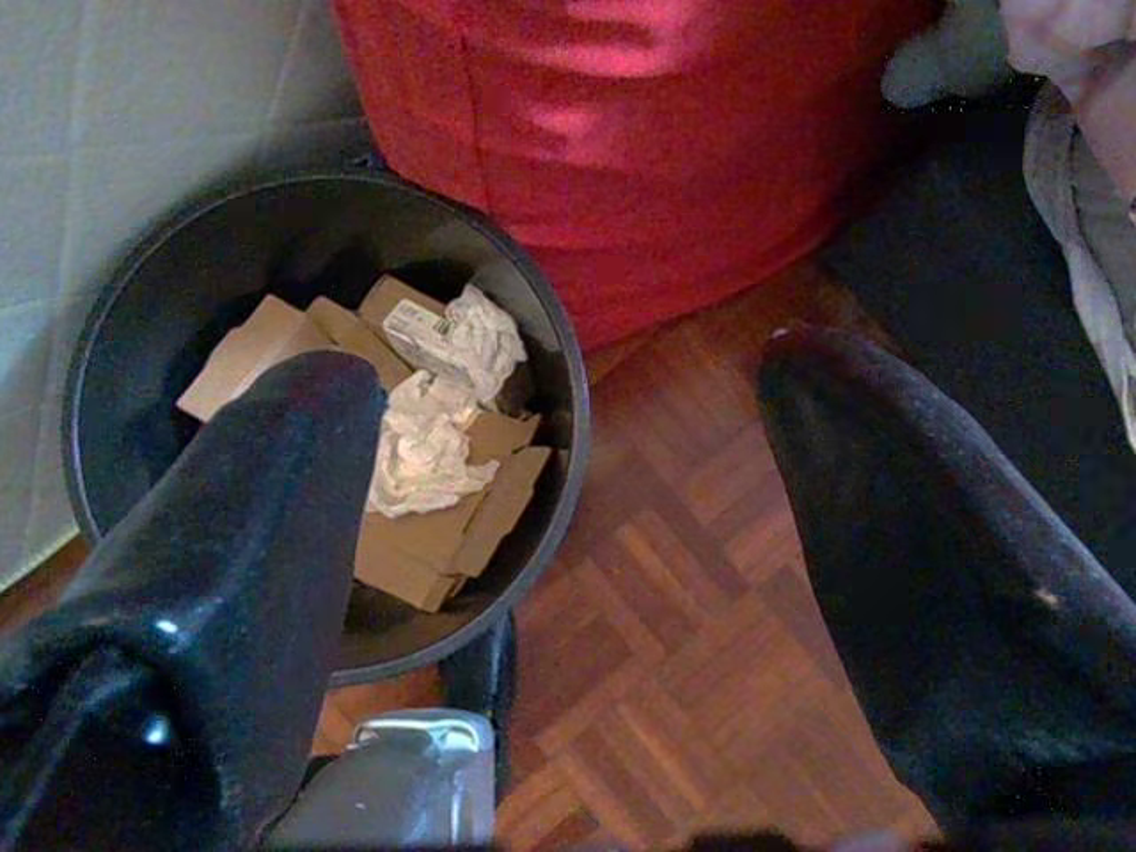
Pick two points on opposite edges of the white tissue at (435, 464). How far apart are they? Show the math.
Physical span ~ 9.8 cm
Endpoints: (428, 509), (450, 382)
Apparent span = sqrt((450 - 428)**2 + (509 - 382)**2) = 129 px
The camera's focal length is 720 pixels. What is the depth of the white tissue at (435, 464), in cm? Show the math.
Depth = focal length * physical span / apparent span = 720 * 9.8 / 129 = 54.7 cm
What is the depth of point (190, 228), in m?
0.413
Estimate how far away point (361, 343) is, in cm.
54.4
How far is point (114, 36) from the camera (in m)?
0.306
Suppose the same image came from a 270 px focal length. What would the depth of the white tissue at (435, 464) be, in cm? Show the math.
Depth = focal length * physical span / apparent span = 270 * 9.8 / 129 = 20.5 cm
